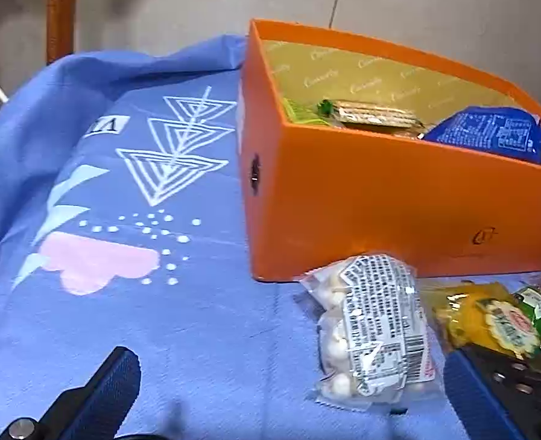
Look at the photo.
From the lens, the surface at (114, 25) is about 45.6 cm away.
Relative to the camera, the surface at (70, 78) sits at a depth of 33.8 cm.
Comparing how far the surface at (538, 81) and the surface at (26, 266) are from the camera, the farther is the surface at (538, 81).
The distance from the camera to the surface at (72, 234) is 24.8 cm.
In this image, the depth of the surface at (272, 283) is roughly 24.5 cm.
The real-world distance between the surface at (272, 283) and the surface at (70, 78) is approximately 30.8 cm.
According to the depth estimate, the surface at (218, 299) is 22.9 cm from the camera.
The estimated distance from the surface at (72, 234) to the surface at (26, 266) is 4.4 cm.
